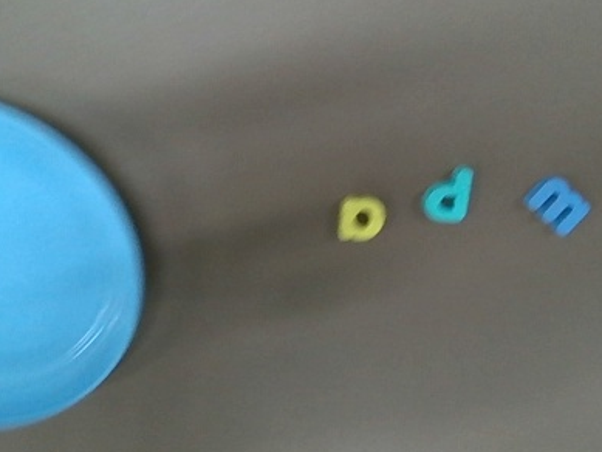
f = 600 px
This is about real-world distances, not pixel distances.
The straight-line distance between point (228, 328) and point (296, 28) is 0.18m.
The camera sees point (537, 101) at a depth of 0.35m.
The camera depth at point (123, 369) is 0.37m.
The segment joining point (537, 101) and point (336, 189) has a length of 0.13m.
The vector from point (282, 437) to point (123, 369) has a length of 0.12m.
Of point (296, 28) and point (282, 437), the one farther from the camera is point (282, 437).
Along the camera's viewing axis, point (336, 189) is 0.35m out.
